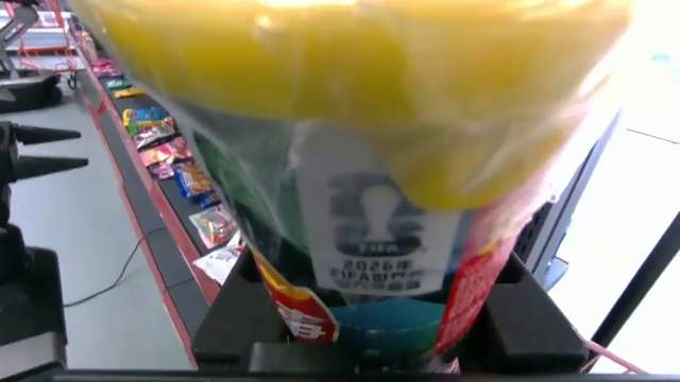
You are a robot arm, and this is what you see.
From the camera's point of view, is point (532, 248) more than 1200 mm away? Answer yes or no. No
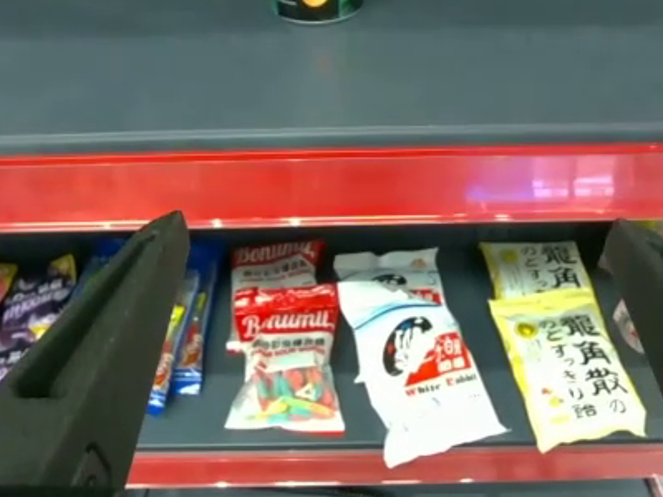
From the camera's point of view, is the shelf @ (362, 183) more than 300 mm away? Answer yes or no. No
